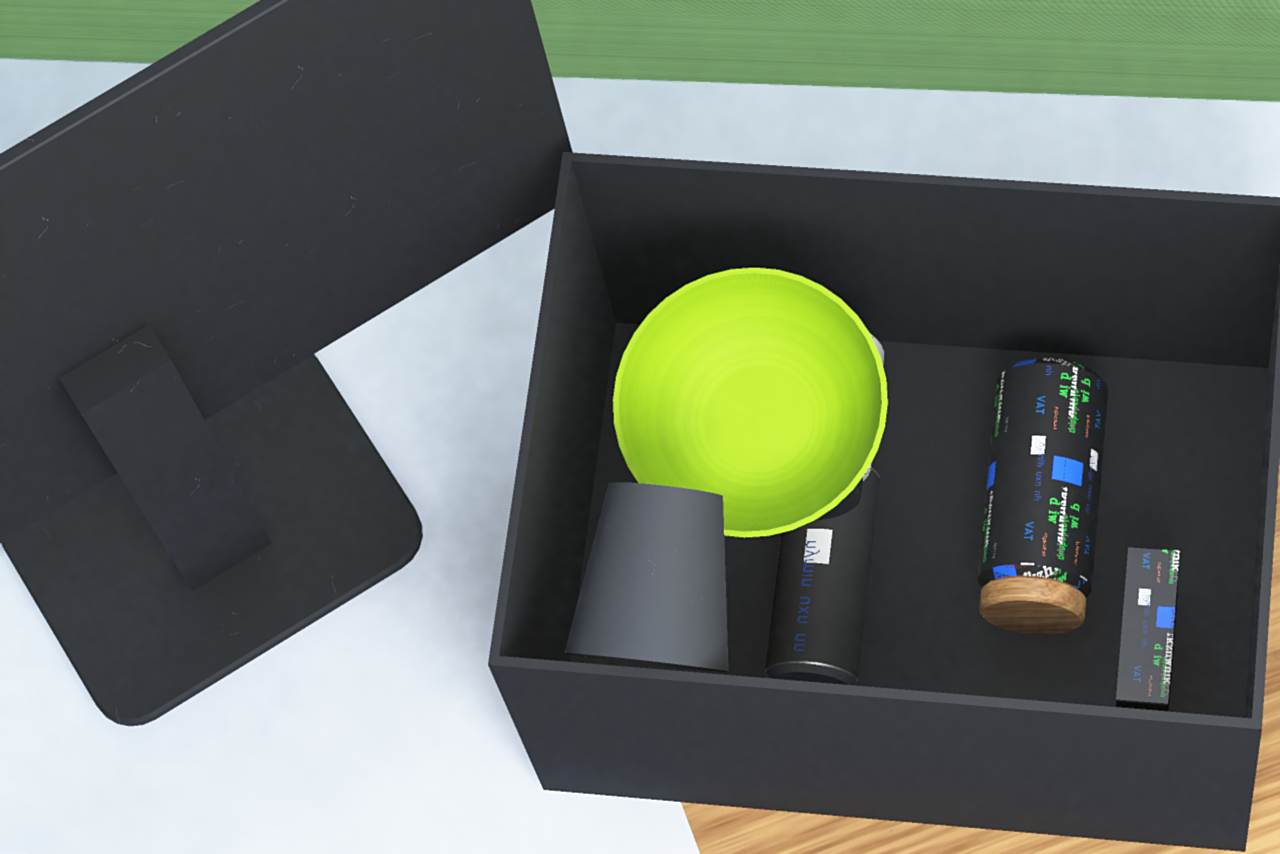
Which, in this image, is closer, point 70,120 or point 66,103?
point 70,120

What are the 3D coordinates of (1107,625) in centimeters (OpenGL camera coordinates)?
(26.9, -11.4, -217.6)

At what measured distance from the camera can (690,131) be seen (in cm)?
233.3

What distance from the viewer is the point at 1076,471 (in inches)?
84.73

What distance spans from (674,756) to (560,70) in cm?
77.5

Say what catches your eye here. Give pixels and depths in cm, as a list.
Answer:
- can (823, 595): 214.6 cm
- jar (1042, 496): 214.2 cm

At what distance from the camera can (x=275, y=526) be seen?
88.57 inches

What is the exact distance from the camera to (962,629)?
7.169 feet

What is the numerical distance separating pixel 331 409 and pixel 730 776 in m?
0.355

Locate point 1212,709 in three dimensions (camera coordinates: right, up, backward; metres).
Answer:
(0.325, -0.160, -2.150)

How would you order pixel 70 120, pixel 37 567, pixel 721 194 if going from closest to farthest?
pixel 70 120
pixel 721 194
pixel 37 567

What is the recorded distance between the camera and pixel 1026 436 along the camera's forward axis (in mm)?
2159

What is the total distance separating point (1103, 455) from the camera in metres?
2.217

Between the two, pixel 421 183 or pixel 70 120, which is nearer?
pixel 70 120

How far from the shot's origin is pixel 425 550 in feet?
7.363

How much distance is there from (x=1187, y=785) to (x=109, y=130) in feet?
2.194

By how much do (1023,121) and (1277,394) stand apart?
0.379 meters

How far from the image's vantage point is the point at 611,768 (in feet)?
6.960
